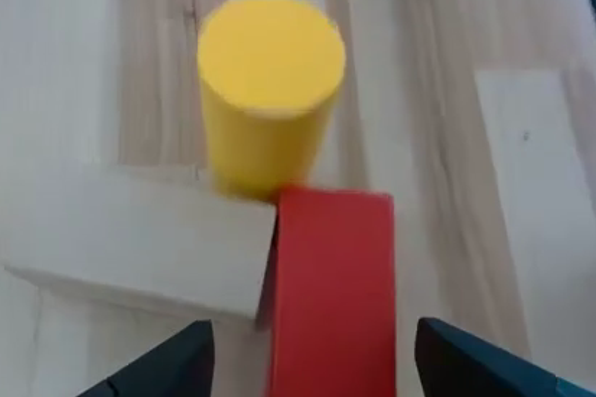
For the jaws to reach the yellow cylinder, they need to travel 0.4in to the left, 2.2in up and 0.0in forward.
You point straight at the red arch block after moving 0.2in to the right and 0.3in up.
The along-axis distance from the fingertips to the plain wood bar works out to 0.4in.
